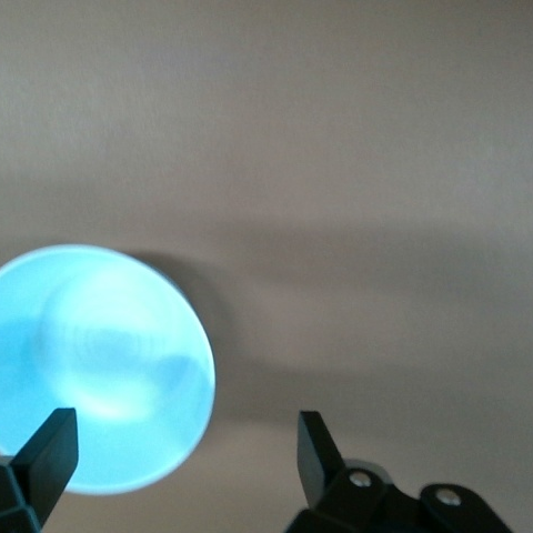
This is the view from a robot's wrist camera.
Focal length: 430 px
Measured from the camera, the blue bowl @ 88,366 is 23.7 cm away.
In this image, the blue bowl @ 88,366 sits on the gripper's left.
